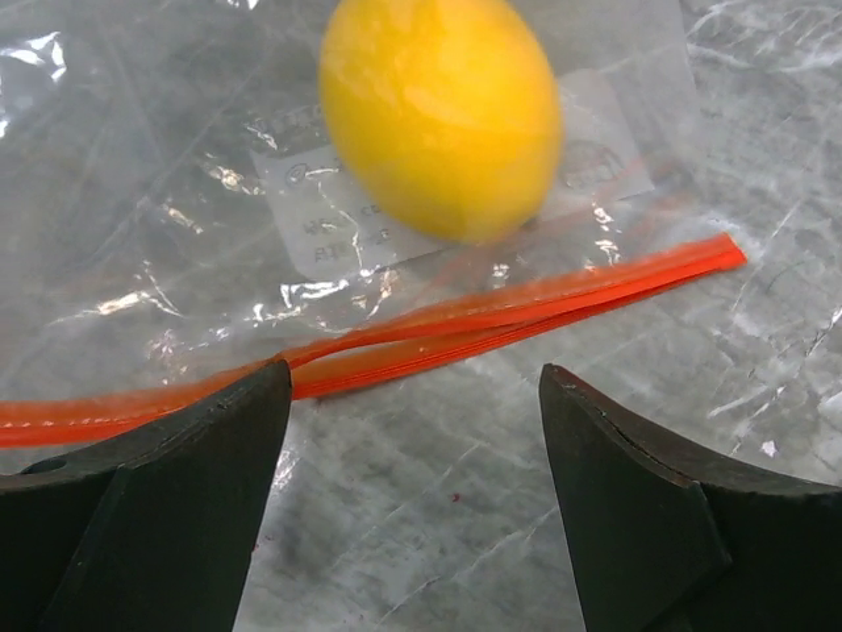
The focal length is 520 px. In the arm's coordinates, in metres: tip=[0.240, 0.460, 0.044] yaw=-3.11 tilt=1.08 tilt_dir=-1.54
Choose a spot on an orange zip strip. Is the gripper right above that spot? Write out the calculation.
Orange zip strip: pixel (440, 335)
Spot straight below the gripper: (417, 384)
Gap right in the picture ≈ 0.008 m
Gap up in the picture ≈ 0.017 m
Picture right, in the arm's axes = (cos(yaw), sin(yaw)) = (cos(-3.11), sin(-3.11)) = (-1.000, -0.032)
Picture up, in the arm's axes = (-sin(yaw), cos(yaw)) = (0.032, -1.000)
Move = gap right * picture right + gap up * picture up = 0.008 * (-1.000, -0.032) + 0.017 * (0.032, -1.000) = (-0.007, -0.017) m
Target = tip + move = (0.240, 0.460) + (-0.007, -0.017) = (0.233, 0.443) m
Length of the move = sqrt((-0.007)^2 + (-0.017)^2) = 0.018 m
Lined up (within 0.02 m)? 0.018 < 0.02, so yes
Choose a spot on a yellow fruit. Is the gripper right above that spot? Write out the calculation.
Yellow fruit: pixel (442, 108)
Spot straight below the gripper: (417, 384)
Gap right in the picture ≈ 0.008 m
Gap up in the picture ≈ 0.066 m
Picture right, in the arm's axes = (cos(yaw), sin(yaw)) = (cos(-3.11), sin(-3.11)) = (-1.000, -0.032)
Picture up, in the arm's axes = (-sin(yaw), cos(yaw)) = (0.032, -1.000)
Move = gap right * picture right + gap up * picture up = 0.008 * (-1.000, -0.032) + 0.066 * (0.032, -1.000) = (-0.006, -0.066) m
Target = tip + move = (0.240, 0.460) + (-0.006, -0.066) = (0.234, 0.394) m
Length of the move = sqrt((-0.006)^2 + (-0.066)^2) = 0.066 m
Lined up (within 0.02 m)? 0.066 >= 0.02, so no
